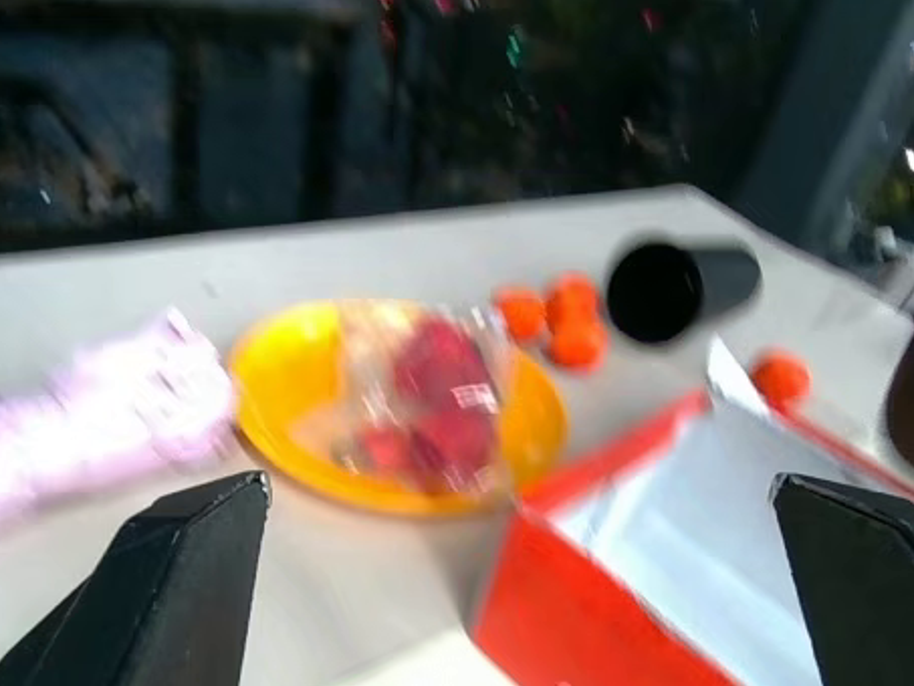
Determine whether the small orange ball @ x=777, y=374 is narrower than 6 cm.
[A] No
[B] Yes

B

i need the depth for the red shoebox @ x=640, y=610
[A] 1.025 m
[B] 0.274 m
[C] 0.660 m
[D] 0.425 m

B

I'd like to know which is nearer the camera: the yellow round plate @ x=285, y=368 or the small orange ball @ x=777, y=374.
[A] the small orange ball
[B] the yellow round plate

B

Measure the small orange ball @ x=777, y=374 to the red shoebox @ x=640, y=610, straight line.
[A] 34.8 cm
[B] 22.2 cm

A

